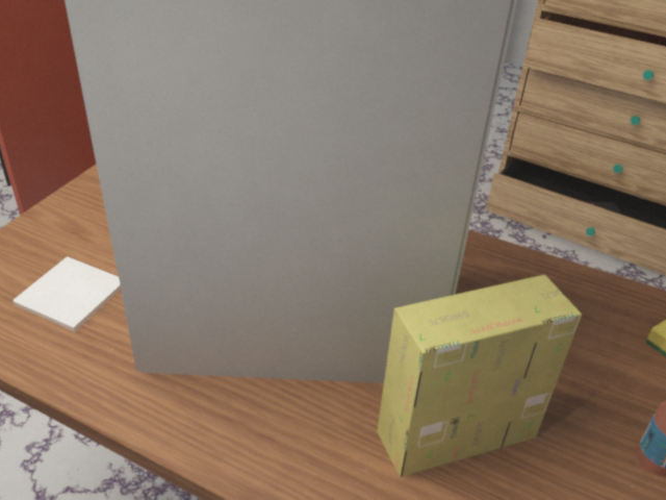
distance from the tile at <69, 294> to the box at <472, 371> is roughly 54.1 cm
From the lens, the point at <238, 200> is about 65.6 cm away.
Depth-wise, the tile at <69, 294> exceeds the box at <472, 371> by 24.8 cm.
From the camera, the point at <555, 214> is more distant than the point at <383, 333> by 145.3 cm.
In this image, the depth of the point at <400, 464> is roughly 71.2 cm.
The z-distance from the camera to the point at <382, 380> is 81.5 cm.
